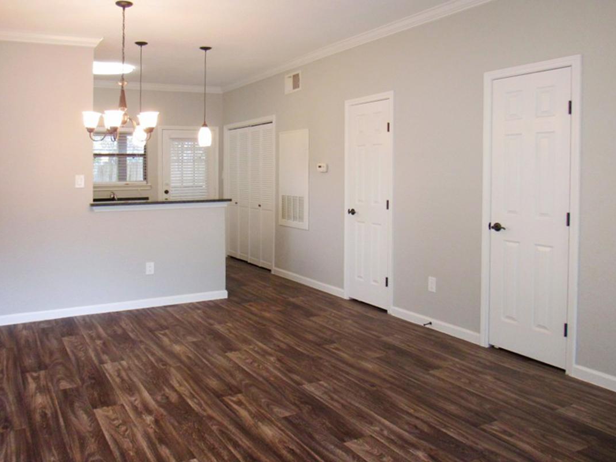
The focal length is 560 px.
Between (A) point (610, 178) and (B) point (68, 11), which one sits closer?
(A) point (610, 178)

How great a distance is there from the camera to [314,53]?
234 inches

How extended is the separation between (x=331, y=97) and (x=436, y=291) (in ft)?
7.79

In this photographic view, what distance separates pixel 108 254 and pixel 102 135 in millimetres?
3096

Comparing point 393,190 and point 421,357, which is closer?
point 421,357

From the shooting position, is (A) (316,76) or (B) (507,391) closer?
(B) (507,391)

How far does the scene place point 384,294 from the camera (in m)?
5.23

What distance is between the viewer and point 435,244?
181 inches

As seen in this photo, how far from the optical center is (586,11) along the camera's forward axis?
341 cm

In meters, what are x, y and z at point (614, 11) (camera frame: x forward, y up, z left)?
(3.27, 1.27, -1.78)

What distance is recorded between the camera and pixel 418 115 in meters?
4.70

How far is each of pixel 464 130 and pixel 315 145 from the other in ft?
7.17

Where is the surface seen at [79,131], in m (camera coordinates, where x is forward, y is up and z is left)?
(5.06, 0.91, 2.08)

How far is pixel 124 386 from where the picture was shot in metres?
3.41

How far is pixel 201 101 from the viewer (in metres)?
8.33

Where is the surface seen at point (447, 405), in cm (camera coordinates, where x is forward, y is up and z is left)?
(316, -98, -78)

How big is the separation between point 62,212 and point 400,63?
3.29 metres

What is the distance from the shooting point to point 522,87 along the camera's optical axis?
150 inches

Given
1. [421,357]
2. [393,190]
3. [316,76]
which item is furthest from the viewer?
[316,76]

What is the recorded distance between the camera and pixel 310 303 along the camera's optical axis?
5610mm

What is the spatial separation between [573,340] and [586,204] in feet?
2.85

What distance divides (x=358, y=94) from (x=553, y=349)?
2.92 meters

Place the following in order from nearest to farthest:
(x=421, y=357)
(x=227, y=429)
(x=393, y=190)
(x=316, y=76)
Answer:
(x=227, y=429) → (x=421, y=357) → (x=393, y=190) → (x=316, y=76)
